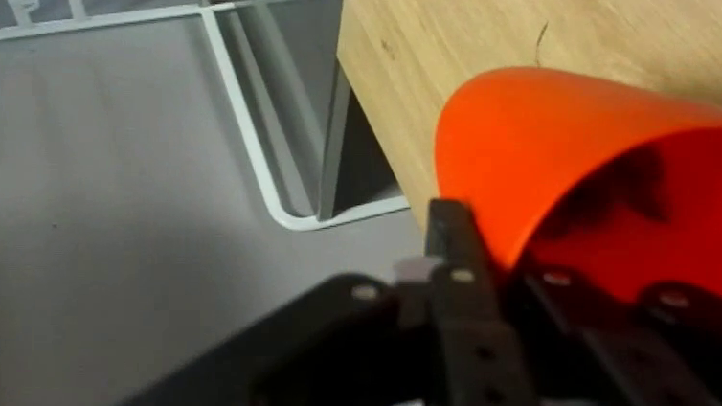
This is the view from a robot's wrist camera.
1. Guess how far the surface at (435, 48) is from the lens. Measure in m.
Seen from the camera, the surface at (435, 48) lies at a depth of 0.528 meters.
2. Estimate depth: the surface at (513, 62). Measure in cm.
The distance between the lens and the surface at (513, 62) is 43.2 centimeters.
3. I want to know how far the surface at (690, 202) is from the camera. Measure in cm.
The surface at (690, 202) sits 19.8 centimeters from the camera.
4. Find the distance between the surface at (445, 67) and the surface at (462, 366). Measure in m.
As the crow flies, the surface at (445, 67) to the surface at (462, 366) is 0.442 meters.
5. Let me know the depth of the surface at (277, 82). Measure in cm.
The z-distance from the camera to the surface at (277, 82) is 108.4 centimeters.
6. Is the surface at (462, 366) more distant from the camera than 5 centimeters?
Yes
